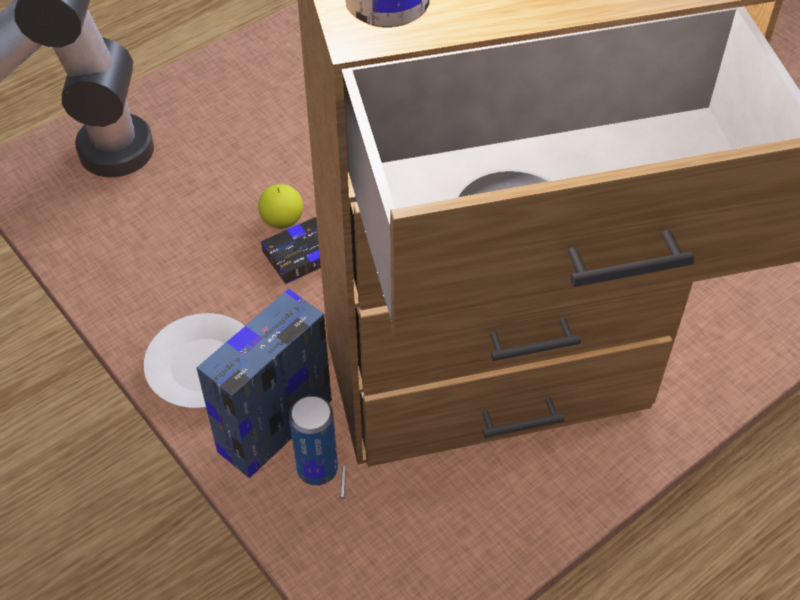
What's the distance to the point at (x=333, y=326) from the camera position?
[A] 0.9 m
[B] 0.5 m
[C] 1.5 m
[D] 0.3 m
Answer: C
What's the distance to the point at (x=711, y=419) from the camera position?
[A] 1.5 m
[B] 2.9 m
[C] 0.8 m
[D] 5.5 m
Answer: A
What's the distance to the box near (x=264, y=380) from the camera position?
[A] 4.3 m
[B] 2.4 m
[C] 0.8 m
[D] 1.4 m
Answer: D
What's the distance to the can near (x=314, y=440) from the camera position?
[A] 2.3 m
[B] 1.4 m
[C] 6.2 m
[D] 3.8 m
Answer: B
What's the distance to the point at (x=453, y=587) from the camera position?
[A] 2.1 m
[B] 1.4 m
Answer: B
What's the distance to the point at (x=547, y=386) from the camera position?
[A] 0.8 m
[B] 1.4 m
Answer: B
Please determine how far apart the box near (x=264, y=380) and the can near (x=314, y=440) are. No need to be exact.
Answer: 0.1 m.
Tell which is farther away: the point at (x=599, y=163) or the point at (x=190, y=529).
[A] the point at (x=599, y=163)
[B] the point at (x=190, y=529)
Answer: B
